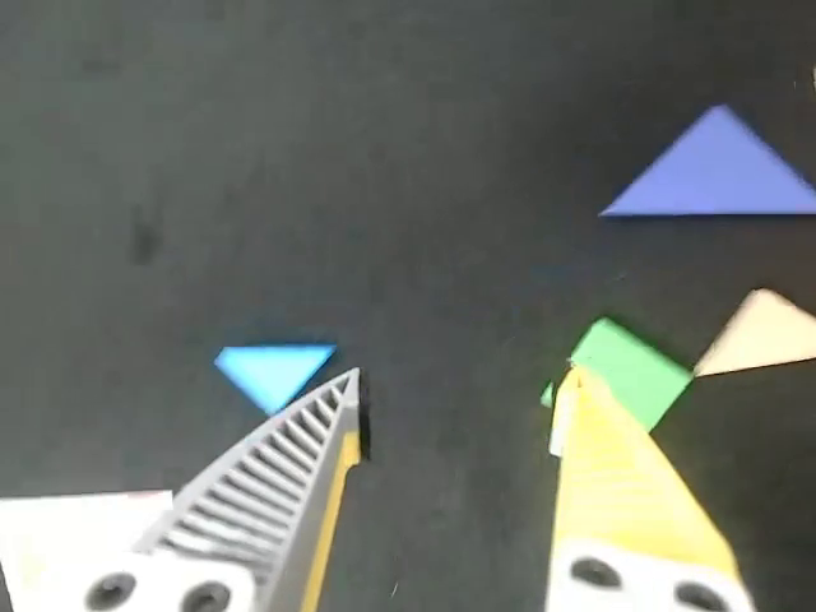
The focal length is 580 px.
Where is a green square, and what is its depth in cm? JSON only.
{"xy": [627, 367], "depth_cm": 19.9}
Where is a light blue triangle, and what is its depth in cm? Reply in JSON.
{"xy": [274, 370], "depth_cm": 23.1}
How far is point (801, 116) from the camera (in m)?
0.187
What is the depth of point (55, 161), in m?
0.247
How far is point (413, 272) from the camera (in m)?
0.221
